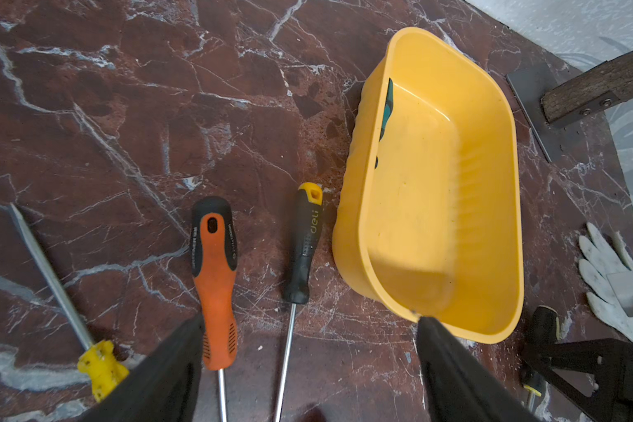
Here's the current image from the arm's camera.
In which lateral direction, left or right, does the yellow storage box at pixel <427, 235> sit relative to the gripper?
right

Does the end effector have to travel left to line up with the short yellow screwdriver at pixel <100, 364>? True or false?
True.

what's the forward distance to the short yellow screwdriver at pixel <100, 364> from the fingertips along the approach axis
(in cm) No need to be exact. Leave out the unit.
3

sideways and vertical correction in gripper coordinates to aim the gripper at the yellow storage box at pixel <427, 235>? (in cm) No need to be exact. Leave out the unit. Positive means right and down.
[12, 9]

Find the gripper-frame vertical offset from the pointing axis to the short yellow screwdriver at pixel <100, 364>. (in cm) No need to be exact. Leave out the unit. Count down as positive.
7

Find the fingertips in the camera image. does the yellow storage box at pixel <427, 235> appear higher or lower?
Higher.

